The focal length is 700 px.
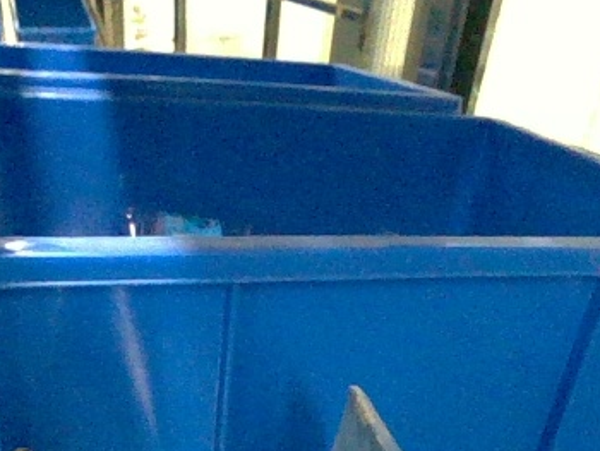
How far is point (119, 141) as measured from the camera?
0.594 m

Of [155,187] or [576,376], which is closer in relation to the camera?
[576,376]

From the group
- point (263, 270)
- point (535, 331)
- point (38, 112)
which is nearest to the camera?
point (263, 270)

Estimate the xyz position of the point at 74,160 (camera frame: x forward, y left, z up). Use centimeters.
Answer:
(58.8, 19.0, 5.5)

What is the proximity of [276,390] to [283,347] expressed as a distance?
0.024 m

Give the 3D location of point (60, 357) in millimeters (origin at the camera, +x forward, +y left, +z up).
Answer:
(280, 99, -55)

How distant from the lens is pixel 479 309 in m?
0.334

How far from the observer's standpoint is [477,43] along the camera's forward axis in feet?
2.705

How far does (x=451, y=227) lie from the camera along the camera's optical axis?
2.349ft

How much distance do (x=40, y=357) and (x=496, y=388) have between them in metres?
0.227

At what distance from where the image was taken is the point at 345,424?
239 millimetres

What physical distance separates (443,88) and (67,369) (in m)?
0.657

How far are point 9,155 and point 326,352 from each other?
1.178ft

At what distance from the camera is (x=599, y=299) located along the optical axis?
35.2 centimetres

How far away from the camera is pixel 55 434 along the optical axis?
0.964 feet

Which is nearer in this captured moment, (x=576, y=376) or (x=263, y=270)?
(x=263, y=270)

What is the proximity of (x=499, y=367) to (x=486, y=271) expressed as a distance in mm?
67

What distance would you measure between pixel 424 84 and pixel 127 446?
0.660 meters

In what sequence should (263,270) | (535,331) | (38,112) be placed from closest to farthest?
(263,270) → (535,331) → (38,112)

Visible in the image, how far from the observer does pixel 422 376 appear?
340mm

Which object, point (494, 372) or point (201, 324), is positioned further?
point (494, 372)

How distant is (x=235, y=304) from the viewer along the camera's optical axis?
29.1 centimetres

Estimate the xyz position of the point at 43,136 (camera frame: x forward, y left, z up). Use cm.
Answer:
(57.3, 21.1, 7.3)
